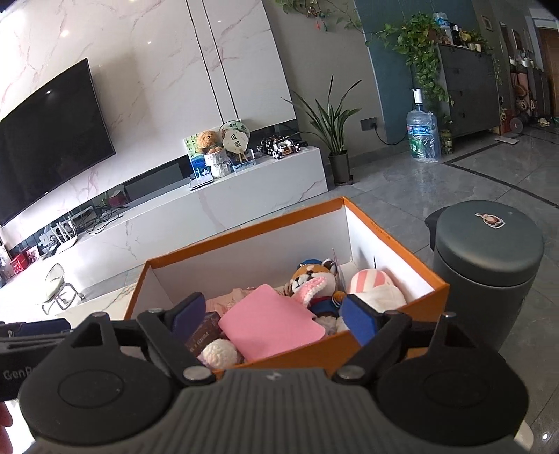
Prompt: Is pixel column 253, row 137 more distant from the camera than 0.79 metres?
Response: yes

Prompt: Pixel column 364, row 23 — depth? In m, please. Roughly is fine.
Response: 1.5 metres

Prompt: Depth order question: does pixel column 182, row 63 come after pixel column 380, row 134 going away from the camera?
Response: no

